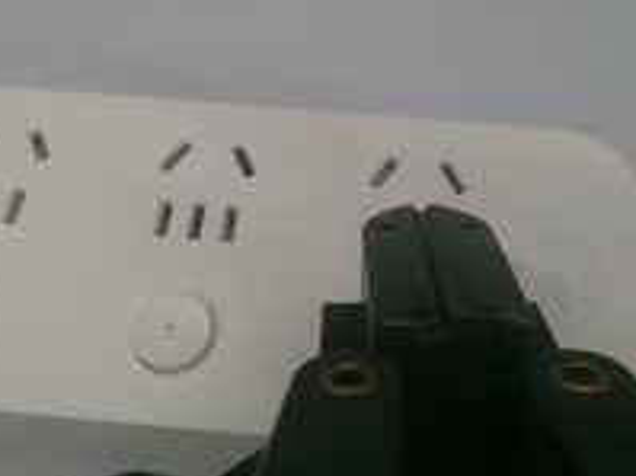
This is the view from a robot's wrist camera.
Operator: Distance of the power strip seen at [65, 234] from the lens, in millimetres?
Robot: 133 millimetres
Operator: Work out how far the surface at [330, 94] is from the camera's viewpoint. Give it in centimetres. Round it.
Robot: 19 centimetres
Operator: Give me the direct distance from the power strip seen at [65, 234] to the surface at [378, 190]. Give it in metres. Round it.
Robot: 0.06 metres
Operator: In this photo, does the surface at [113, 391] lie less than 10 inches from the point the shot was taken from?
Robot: Yes
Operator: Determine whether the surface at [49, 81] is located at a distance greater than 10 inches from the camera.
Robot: No
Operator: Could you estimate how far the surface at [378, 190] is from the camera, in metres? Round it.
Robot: 0.14 metres
